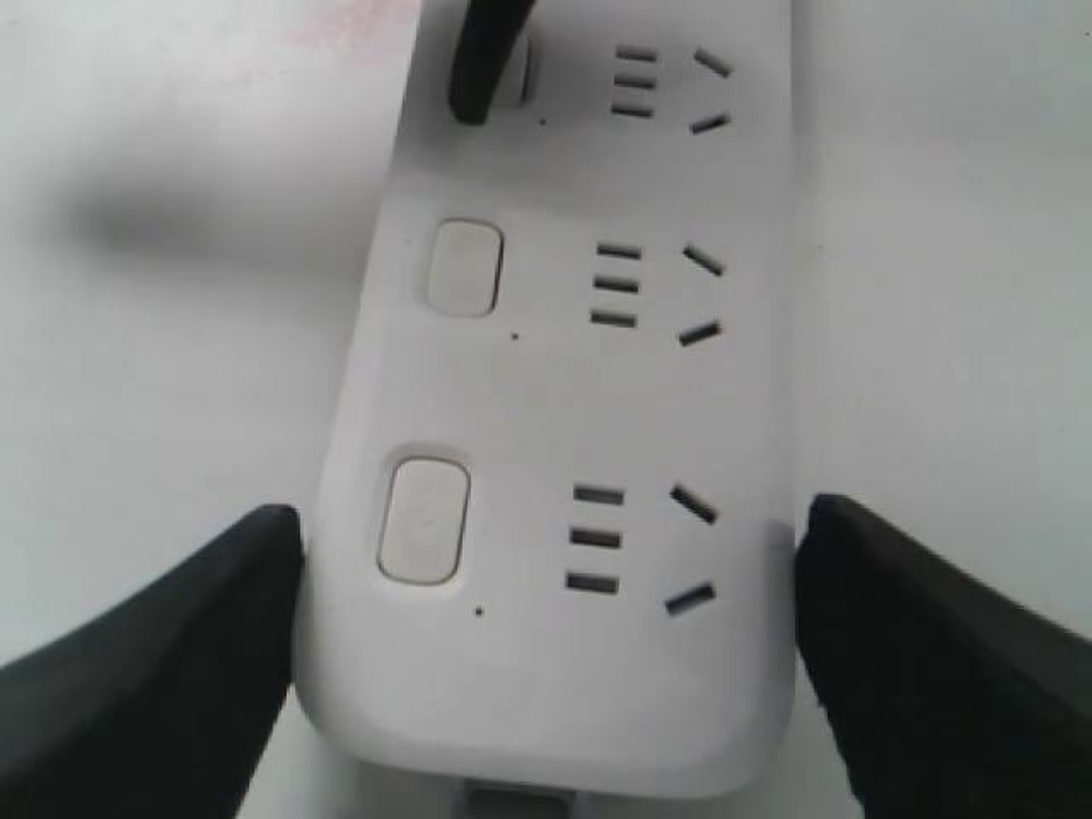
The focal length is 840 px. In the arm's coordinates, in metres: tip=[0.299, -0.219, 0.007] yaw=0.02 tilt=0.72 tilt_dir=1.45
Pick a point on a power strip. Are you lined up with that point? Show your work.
Power strip: pixel (563, 412)
Going straight down, the gripper lands at: (554, 595)
Gap right in the image ~ -0.001 m
Gap up in the image ~ 0.024 m
Image right, in the arm's axes = (cos(yaw), sin(yaw)) = (cos(0.02), sin(0.02)) = (1.000, 0.020)
Image up, in the arm's axes = (-sin(yaw), cos(yaw)) = (-0.020, 1.000)
Move = gap right * image right + gap up * image up = -0.001 * (1.000, 0.020) + 0.024 * (-0.020, 1.000) = (-0.001, 0.024) m
New position = tip + move = (0.299, -0.219) + (-0.001, 0.024) = (0.298, -0.195) m
Length of the move = sqrt((-0.001)**2 + 0.024**2) = 0.024 m
Lined up (within 0.02 m)? 0.024 >= 0.02, so no
